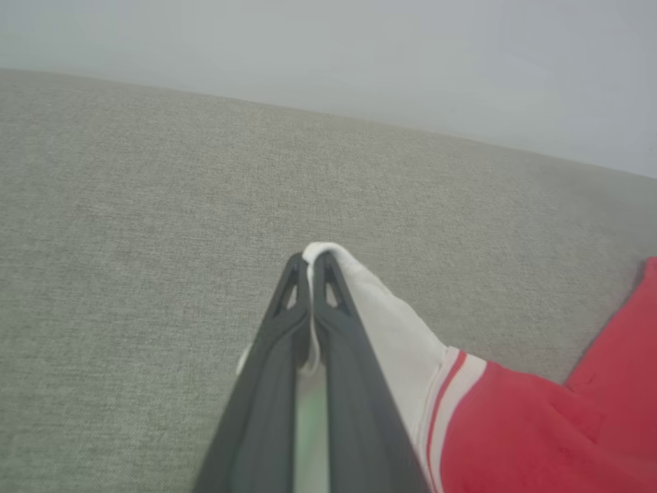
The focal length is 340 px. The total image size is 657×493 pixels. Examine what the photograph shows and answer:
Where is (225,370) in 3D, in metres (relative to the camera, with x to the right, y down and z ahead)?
(-0.047, 0.056, 0.155)

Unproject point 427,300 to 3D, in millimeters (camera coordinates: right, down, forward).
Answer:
(59, 32, 206)

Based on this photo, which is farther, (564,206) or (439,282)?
(564,206)

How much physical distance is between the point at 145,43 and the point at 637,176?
2.310 feet

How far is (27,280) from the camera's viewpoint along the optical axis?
16.2cm

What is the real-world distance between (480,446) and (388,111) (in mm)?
496

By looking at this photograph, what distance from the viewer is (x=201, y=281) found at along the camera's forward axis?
0.596 feet

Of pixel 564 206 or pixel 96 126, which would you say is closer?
pixel 96 126

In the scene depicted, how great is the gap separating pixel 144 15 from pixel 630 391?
61.2cm

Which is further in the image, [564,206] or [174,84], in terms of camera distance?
[174,84]

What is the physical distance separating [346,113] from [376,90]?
0.056 m

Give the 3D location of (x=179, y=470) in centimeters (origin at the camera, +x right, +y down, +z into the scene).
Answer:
(-5.7, 8.6, 13.0)

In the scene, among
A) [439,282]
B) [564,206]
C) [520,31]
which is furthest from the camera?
[520,31]

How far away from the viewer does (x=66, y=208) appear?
19.5cm

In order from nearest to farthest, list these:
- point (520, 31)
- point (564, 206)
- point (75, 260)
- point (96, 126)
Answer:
point (75, 260), point (96, 126), point (564, 206), point (520, 31)

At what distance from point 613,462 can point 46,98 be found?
463 mm

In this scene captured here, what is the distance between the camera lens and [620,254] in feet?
0.941

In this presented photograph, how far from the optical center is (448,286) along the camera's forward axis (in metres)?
0.218

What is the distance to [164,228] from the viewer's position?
200 millimetres

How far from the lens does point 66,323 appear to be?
6.04 inches

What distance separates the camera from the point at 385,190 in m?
0.274

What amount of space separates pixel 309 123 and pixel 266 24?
8.32 inches

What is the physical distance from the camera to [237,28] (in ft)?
1.445
